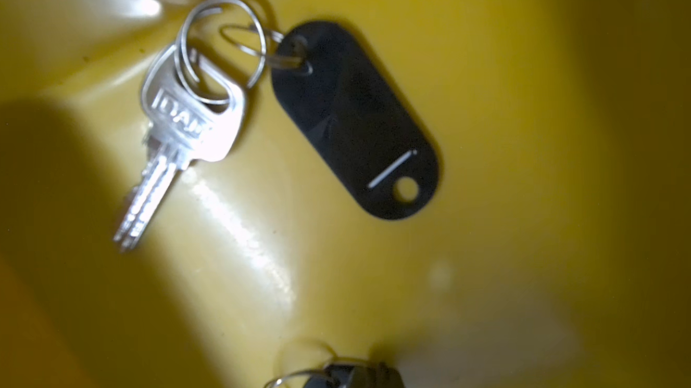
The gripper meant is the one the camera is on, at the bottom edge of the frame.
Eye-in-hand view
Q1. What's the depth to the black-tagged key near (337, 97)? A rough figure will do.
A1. 3 in

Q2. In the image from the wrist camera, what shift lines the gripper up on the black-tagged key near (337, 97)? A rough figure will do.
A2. Left: 0 in and up: 3 in

